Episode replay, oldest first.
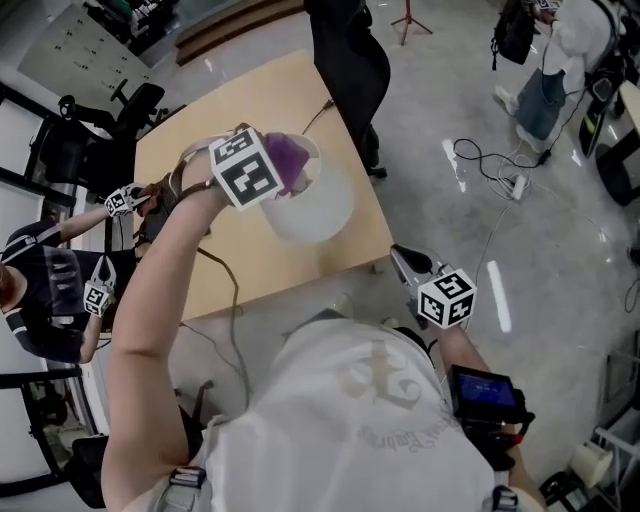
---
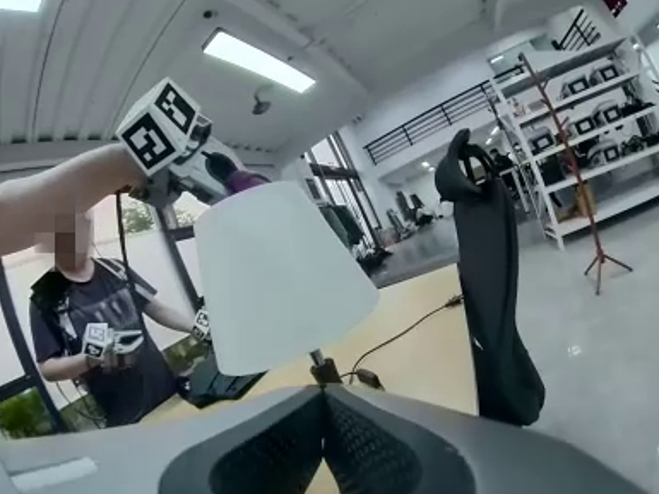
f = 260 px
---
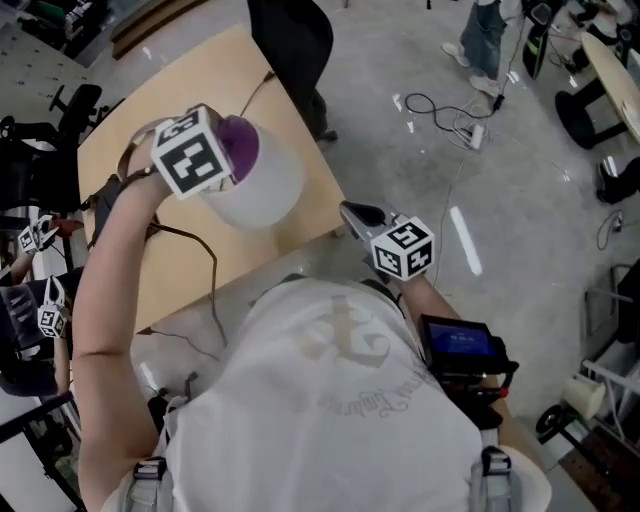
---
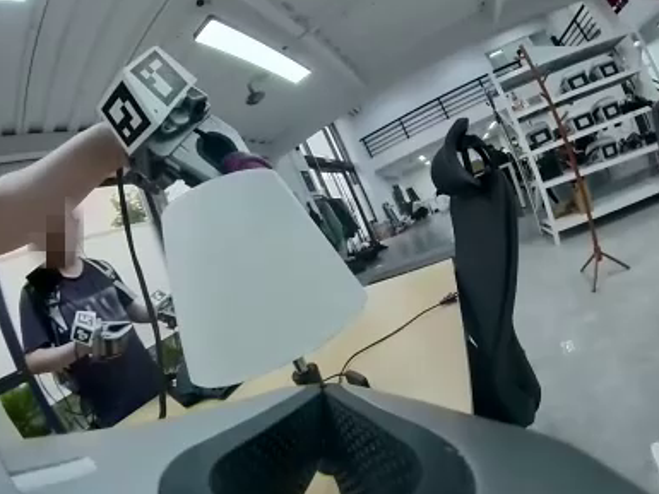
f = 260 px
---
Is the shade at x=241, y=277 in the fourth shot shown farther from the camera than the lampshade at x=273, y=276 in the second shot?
No
